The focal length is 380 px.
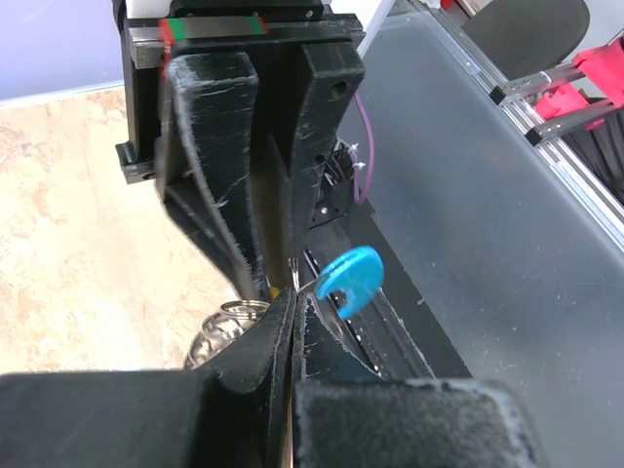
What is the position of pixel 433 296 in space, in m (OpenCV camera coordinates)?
(0.159, 0.083, 0.525)

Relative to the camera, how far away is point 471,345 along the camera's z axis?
50.3cm

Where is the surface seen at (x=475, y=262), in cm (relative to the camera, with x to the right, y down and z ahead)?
(23.5, 3.8, 56.8)

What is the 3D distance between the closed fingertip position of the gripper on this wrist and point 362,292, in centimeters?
5.0

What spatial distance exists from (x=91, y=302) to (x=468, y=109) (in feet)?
2.323

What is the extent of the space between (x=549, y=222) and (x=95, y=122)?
0.738 m

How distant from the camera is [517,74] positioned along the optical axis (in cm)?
110.0

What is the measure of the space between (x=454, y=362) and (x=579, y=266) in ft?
0.984

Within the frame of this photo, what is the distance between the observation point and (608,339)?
55.7 cm

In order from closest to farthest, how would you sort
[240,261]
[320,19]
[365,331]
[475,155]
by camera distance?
[320,19] < [240,261] < [365,331] < [475,155]

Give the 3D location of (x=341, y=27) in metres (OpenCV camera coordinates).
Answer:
(0.008, -0.069, 0.124)

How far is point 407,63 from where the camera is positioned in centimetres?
75.8

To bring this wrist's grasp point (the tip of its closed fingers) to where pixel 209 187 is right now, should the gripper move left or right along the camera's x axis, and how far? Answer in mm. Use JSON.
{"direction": "left", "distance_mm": 29}

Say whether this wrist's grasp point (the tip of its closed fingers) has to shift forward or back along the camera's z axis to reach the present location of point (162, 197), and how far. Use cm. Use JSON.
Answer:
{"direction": "forward", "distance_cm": 2.7}

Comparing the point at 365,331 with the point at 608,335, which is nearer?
the point at 365,331

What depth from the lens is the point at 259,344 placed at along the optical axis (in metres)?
0.092

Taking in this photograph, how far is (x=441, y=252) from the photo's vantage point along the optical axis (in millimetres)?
563

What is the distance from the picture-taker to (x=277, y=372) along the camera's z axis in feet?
0.253

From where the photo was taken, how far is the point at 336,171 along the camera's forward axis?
581 mm

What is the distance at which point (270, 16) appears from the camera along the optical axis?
0.393ft

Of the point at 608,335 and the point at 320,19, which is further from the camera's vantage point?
the point at 608,335

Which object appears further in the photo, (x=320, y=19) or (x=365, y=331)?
(x=365, y=331)

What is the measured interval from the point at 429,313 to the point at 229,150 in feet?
1.470

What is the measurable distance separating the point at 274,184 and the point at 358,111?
0.559m

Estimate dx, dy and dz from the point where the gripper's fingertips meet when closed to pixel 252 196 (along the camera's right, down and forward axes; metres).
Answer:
(-0.019, -0.041, 0.009)

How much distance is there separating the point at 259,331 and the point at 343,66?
3.31 inches

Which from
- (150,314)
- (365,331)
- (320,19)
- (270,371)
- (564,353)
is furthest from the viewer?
(564,353)
